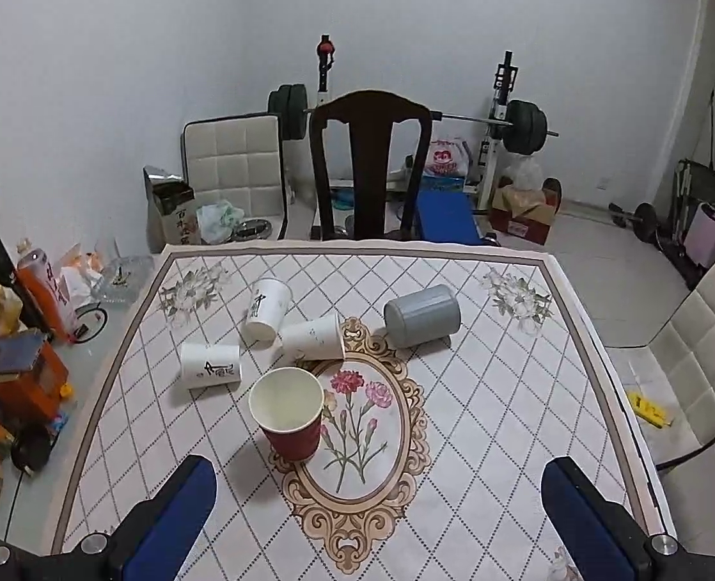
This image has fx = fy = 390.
(1) What margin of depth does the grey cup located at (423,315) have over the red paper cup located at (291,416) in cm?
Solution: about 16.6 centimeters
(2) In terms of distance from the camera, does the dark wooden chair located at (370,160) exceed the white padded chair located at (714,352)?
Solution: yes
(3) What's the distance to pixel (371,509) from the camera position in cm?
Solution: about 43.2 centimeters
(4) I'd like to know which is nearer the camera: pixel (44,436) or pixel (677,356).
Solution: pixel (44,436)
(5) What's the camera's distance to pixel (595,556) in cm?
Solution: about 6.7 centimeters
(6) If you measured from the camera, would pixel (40,397) or pixel (671,272) be closer?
Solution: pixel (40,397)
(7) Under 200 centimeters from the camera, pixel (357,117)?
Solution: yes
